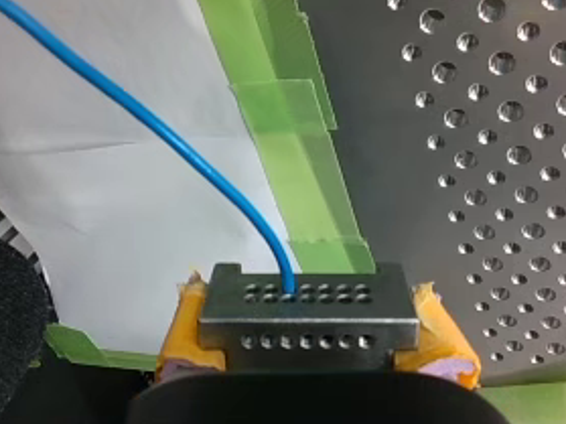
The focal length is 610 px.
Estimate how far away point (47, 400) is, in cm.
70.3
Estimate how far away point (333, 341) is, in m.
0.111
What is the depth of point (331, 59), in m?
0.237
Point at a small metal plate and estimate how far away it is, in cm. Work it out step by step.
Location: (333, 327)
Endpoints: (201, 317), (416, 317)
Size in pixels = 416 - 201 = 215 px
Physical size ≈ 3.9 cm
Depth = focal length × physical size / size in pixels = 610 × 3.9 / 215 = 11.1 cm
